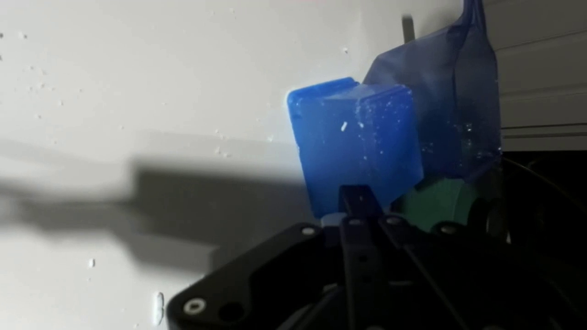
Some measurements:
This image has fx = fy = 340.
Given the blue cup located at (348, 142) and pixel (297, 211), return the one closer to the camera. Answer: The blue cup located at (348, 142).
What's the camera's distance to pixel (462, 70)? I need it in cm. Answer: 19 cm.
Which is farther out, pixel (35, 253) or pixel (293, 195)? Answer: Pixel (293, 195).
